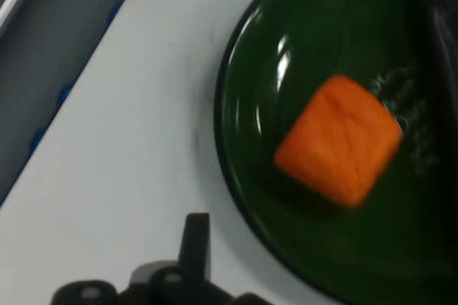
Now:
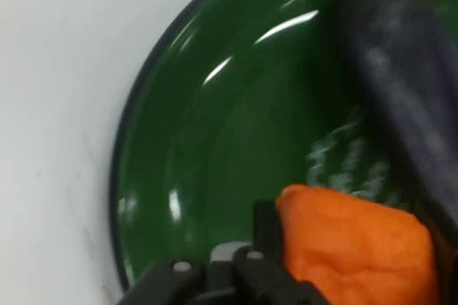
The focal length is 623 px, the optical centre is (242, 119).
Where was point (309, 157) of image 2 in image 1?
[373, 82]
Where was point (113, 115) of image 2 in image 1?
[234, 17]
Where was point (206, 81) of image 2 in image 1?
[309, 7]
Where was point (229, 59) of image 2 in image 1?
out of view
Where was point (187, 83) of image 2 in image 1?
[296, 3]
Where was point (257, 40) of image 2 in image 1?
out of view
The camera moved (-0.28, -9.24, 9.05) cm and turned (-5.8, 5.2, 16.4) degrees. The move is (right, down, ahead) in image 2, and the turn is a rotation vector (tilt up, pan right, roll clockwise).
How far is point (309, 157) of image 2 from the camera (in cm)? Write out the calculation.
Same point in image 1: (373, 82)
Lens distortion: small
Without the rotation = (373, 82) rotated by (5.8, -5.2, -16.4) degrees = (292, -8)
Disparity in y = -8 - 157 = -165 px
Pixels from centre = -8 - 119 = -127 px
Depth = (focal length × move down - pixels from centre × move ahead) / disparity = (623 × (-9.24) - (-127) × 9.05) / (-165) = (-5756.52 - (-1149.35)) / (-165) = -4607.17 / (-165) = 27.9 cm
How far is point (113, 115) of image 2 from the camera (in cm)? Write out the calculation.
Same point in image 1: (234, 17)
Lens distortion: small
Without the rotation = (234, 17) rotated by (5.8, -5.2, -16.4) degrees = (139, -34)
Disparity in y = -34 - 115 = -149 px
Pixels from centre = -34 - 119 = -153 px
Depth = (focal length × move down - pixels from centre × move ahead) / disparity = (623 × (-9.24) - (-153) × 9.05) / (-149) = (-5756.52 - (-1384.65)) / (-149) = -4371.87 / (-149) = 29.3 cm
